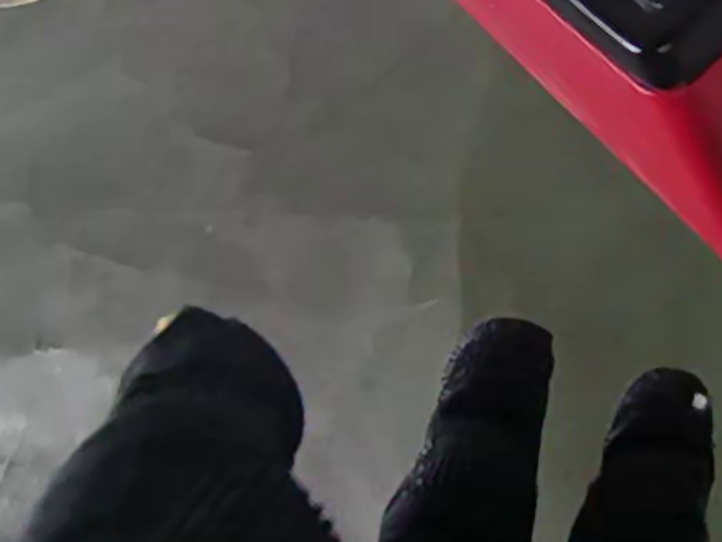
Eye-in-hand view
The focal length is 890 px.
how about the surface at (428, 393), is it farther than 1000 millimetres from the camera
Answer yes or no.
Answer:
no
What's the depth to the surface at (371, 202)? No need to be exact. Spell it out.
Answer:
seven hundred forty-eight millimetres
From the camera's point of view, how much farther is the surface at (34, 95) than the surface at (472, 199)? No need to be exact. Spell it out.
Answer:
two hundred seventy-six millimetres
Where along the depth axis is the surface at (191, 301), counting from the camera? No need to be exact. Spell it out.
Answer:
eight hundred five millimetres
